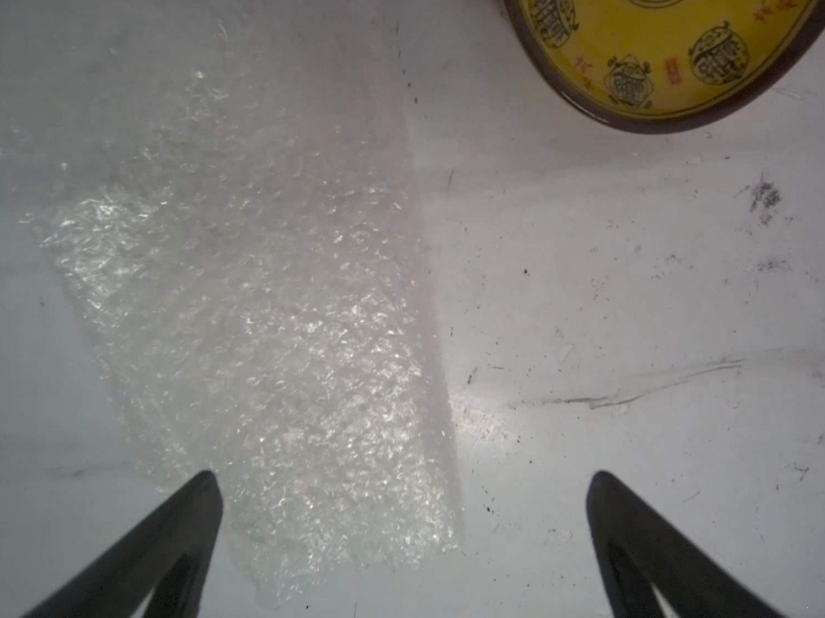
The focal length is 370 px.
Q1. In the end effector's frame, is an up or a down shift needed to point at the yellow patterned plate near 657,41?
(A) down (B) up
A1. B

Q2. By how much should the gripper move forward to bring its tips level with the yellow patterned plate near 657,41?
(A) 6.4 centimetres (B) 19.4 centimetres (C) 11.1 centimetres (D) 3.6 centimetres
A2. C

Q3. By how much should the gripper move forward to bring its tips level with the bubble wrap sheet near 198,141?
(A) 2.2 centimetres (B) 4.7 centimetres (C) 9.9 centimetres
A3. C

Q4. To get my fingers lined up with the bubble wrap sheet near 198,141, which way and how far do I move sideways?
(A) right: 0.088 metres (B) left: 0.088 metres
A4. B

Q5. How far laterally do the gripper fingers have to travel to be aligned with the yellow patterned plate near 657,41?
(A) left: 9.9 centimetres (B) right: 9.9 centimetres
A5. B

